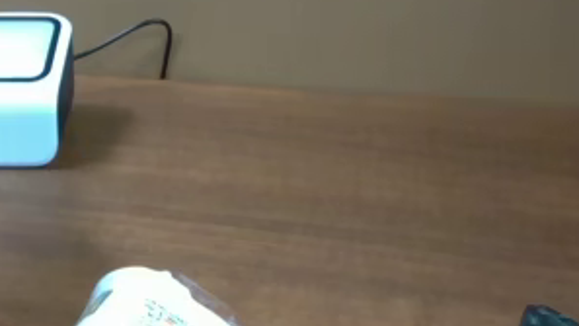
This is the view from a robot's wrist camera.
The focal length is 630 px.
| range to the point at x=556, y=120 | 61.9 cm. |
| estimated 3D distance, the point at x=55, y=106 to the point at x=371, y=170 | 25.1 cm. |
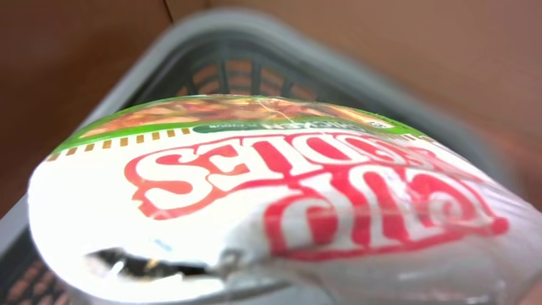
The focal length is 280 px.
| range to the point at x=528, y=152 | 50.8 cm. |
| estimated 3D distance, the point at x=462, y=59 to the point at x=528, y=152 | 23.1 cm. |
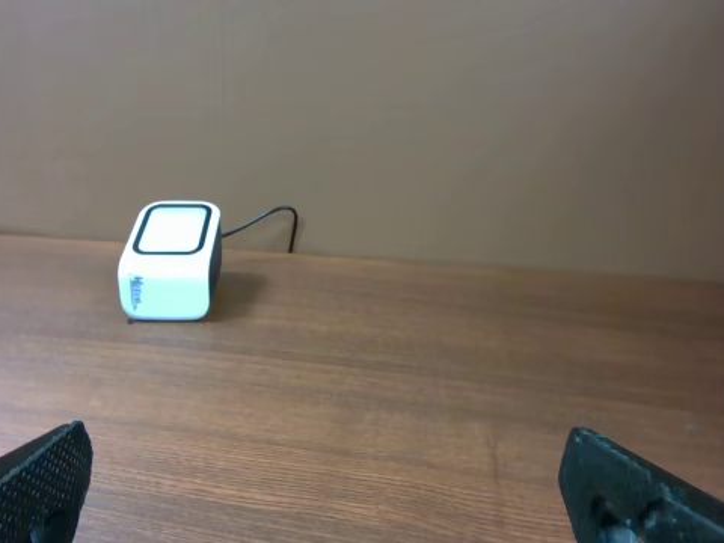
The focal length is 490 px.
| range to the point at x=49, y=382 | 38.7 cm. |
| estimated 3D distance, the point at x=512, y=50 to the point at x=344, y=214 | 26.2 cm. |
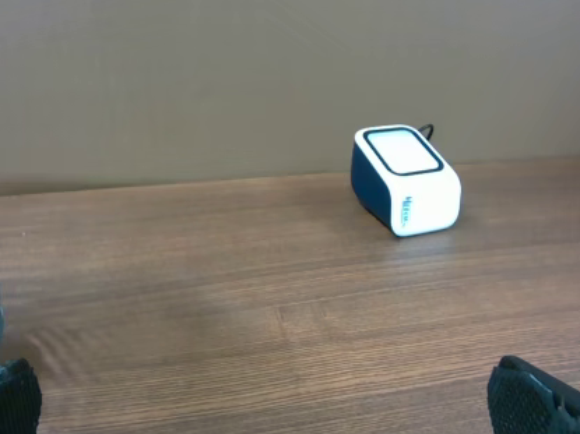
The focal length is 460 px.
| range to the point at x=454, y=412 | 30.3 cm. |
| estimated 3D distance, the point at x=392, y=184 to the point at x=454, y=412 | 24.2 cm. |
